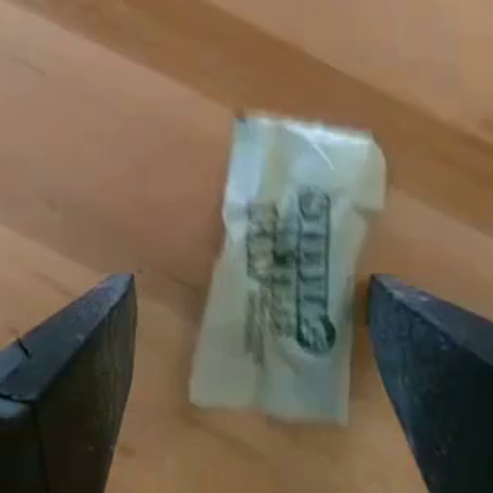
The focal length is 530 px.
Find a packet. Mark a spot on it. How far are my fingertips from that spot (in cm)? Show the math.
Where the fingertips would meet: pixel (261, 293), depth ≈ 10.9 cm
Packet: pixel (306, 167), depth ≈ 10.8 cm
Ahead = object depth - fingertip depth = 10.8 - 10.9 = -0.1 cm
Right of the fingertips ≈ 0.9 cm
Down from the fingertips ≈ -2.6 cm
Total distance = √(ahead² + right² + down²) = √((-0.1)² + 0.9² + (-2.6)²) = 2.8 cm
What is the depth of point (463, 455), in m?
0.074
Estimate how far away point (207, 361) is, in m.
0.114
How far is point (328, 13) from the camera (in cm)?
10.6
